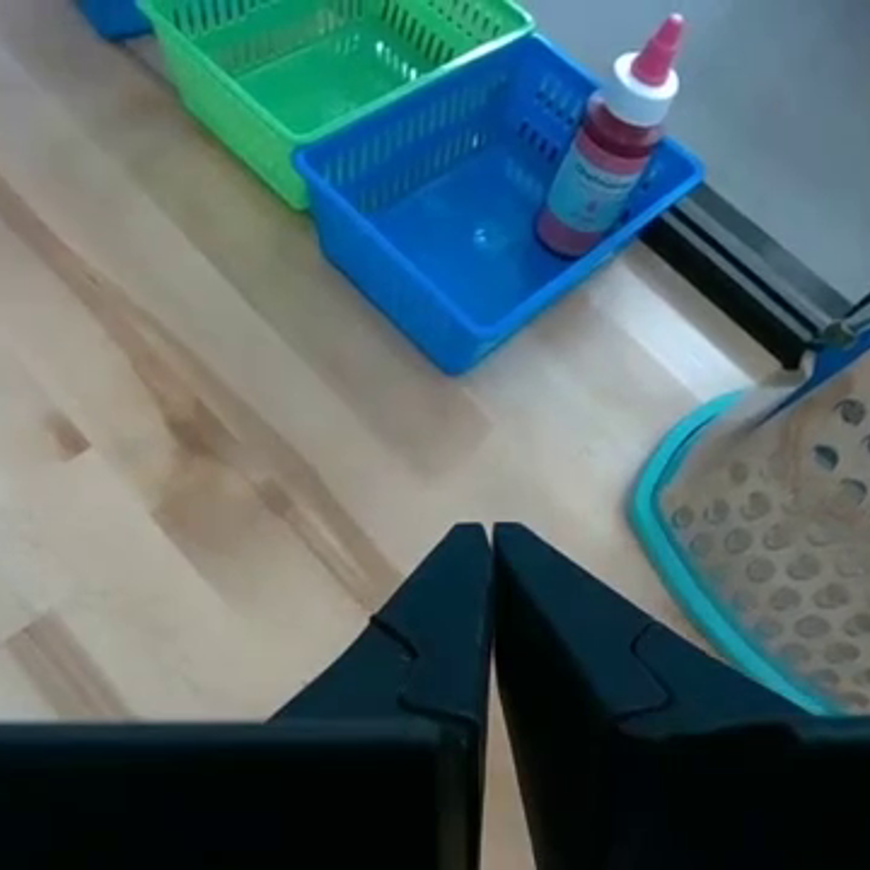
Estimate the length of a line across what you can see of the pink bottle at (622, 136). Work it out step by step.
Physical size ≈ 3.0 cm
Opposite edges: (586, 118), (651, 151)
Apparent size = √((651 - 586)² + (151 - 118)²) = 73 px
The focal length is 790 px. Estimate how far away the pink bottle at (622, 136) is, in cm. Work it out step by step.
Depth = focal length × physical size / apparent size = 790 × 3.0 / 73 = 32.5 cm
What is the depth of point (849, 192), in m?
1.788
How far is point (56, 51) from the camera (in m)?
0.388
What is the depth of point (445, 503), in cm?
31.4
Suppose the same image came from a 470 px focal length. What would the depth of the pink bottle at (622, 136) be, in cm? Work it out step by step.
Depth = focal length × physical size / apparent size = 470 × 3.0 / 73 = 19.3 cm
